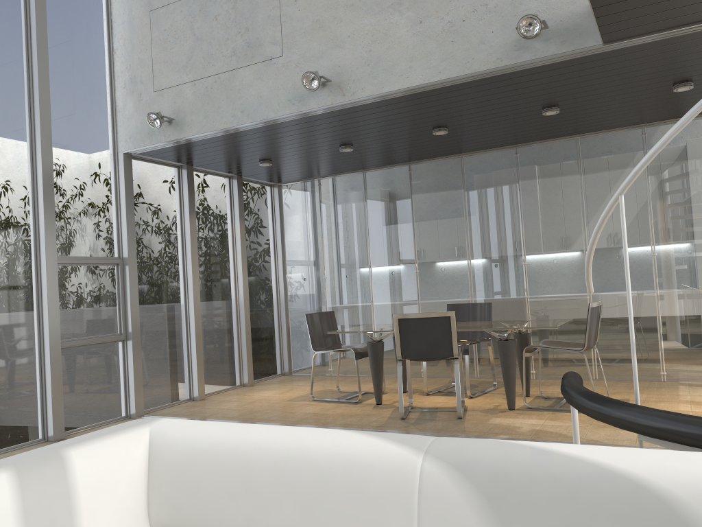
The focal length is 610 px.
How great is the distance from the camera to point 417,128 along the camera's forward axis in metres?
5.99

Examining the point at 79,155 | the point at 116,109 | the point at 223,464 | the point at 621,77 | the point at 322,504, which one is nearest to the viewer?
the point at 322,504

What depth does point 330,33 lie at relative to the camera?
16.6ft

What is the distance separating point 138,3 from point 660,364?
6.49 metres

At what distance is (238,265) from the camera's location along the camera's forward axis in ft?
25.5

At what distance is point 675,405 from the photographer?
17.1 feet

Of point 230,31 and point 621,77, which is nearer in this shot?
point 621,77

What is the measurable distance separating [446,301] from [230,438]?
5.61m

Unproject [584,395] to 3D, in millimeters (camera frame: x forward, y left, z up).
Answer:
(2447, -939, -531)

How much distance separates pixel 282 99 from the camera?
5.27 meters

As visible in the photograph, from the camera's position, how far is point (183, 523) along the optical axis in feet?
6.75

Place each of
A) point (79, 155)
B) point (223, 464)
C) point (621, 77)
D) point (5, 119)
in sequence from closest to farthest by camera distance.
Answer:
point (223, 464), point (621, 77), point (5, 119), point (79, 155)

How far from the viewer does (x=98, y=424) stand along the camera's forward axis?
19.1 feet

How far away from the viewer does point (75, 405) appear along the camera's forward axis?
5.63 metres

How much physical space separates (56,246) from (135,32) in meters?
2.32

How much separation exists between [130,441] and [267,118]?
12.1 feet

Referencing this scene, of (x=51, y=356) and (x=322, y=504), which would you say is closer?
(x=322, y=504)

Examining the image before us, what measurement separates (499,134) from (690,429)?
4914mm

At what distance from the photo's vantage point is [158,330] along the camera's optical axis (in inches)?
259

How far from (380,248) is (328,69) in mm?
3210

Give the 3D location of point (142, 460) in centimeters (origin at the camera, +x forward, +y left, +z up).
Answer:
(217, 74, -70)

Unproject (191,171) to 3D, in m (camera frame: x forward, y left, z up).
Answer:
(7.06, 1.85, 1.07)

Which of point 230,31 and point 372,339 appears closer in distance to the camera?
point 230,31
